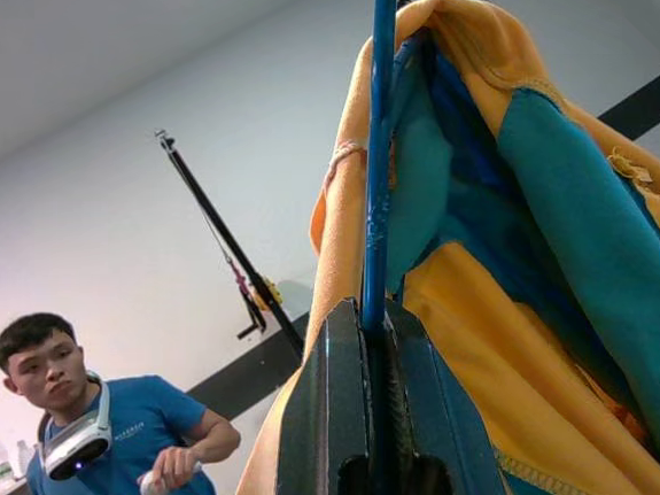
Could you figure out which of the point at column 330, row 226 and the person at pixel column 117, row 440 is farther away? Probably the person at pixel column 117, row 440.
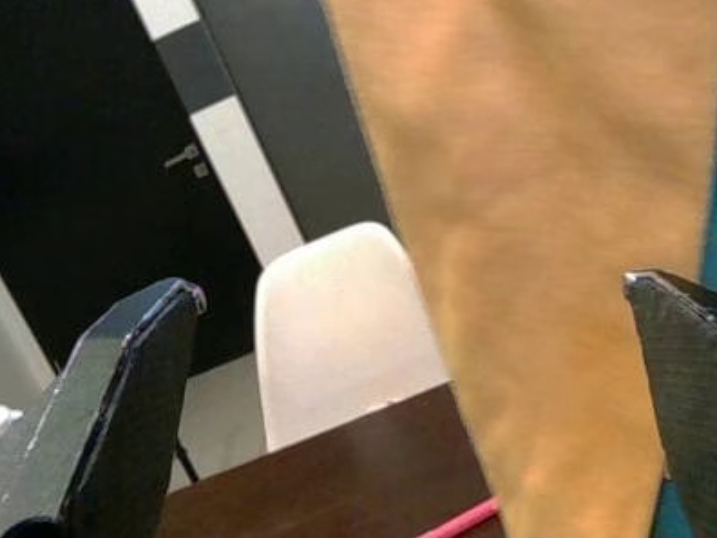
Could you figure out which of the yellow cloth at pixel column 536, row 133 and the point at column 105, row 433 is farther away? Probably the yellow cloth at pixel column 536, row 133.
